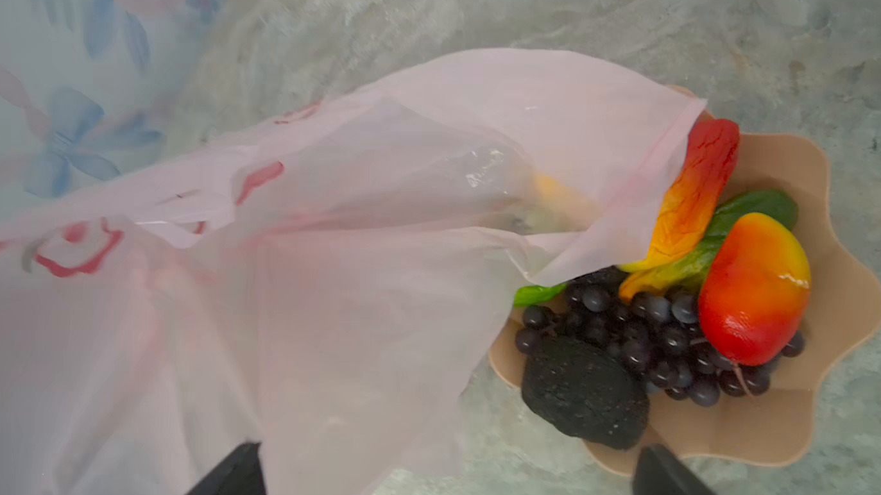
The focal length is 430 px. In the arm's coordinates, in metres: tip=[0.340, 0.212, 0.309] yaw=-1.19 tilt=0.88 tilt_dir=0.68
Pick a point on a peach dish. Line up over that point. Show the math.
Peach dish: pixel (784, 419)
Spot straight below the gripper: (566, 424)
Offset right in the image: about 0.128 m
Offset up in the image: about 0.004 m
Image right, in the arm's axes = (cos(yaw), sin(yaw)) = (cos(-1.19), sin(-1.19)) = (0.372, -0.928)
Image up, in the arm's axes = (-sin(yaw), cos(yaw)) = (0.928, 0.372)
Move = offset right * image right + offset up * image up = 0.128 * (0.372, -0.928) + 0.004 * (0.928, 0.372) = (0.051, -0.117) m
Target = tip + move = (0.340, 0.212) + (0.051, -0.117) = (0.391, 0.095) m
Distance to move = sqrt(0.051^2 + (-0.117)^2) = 0.128 m
Lined up already (within 0.02 m)? 0.128 >= 0.02, so no
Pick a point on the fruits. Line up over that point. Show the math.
Fruits: pixel (667, 317)
Spot straight below the gripper: (566, 424)
Offset right in the image: about 0.069 m
Offset up in the image: about 0.062 m
Image right, in the arm's axes = (cos(yaw), sin(yaw)) = (cos(-1.19), sin(-1.19)) = (0.372, -0.928)
Image up, in the arm's axes = (-sin(yaw), cos(yaw)) = (0.928, 0.372)
Move = offset right * image right + offset up * image up = 0.069 * (0.372, -0.928) + 0.062 * (0.928, 0.372) = (0.083, -0.041) m
Target = tip + move = (0.340, 0.212) + (0.083, -0.041) = (0.423, 0.171) m
Distance to move = sqrt(0.083^2 + (-0.041)^2) = 0.093 m
Lined up already (within 0.02 m)? 0.093 >= 0.02, so no
